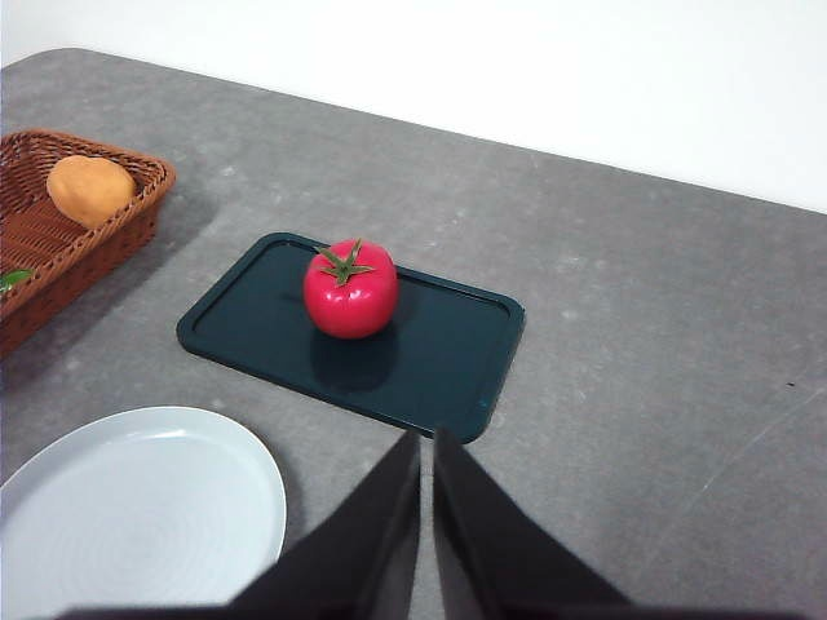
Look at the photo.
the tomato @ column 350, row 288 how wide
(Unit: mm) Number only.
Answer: 76
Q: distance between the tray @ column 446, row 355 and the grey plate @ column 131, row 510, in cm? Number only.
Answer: 25.1
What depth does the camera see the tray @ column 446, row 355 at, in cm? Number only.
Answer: 48.5
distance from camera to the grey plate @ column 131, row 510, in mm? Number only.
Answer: 377
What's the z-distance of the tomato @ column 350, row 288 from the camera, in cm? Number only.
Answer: 45.2
